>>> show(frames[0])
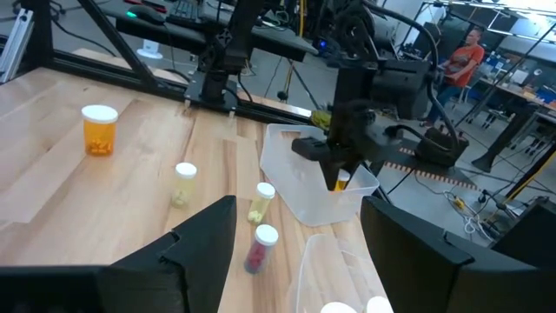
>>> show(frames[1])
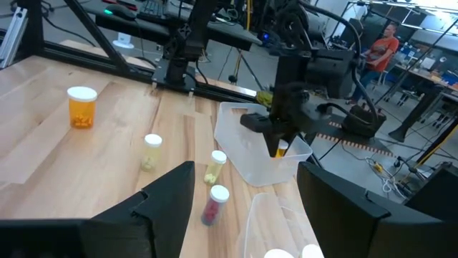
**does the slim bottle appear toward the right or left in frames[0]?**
left

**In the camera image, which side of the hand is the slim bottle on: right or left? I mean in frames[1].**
left

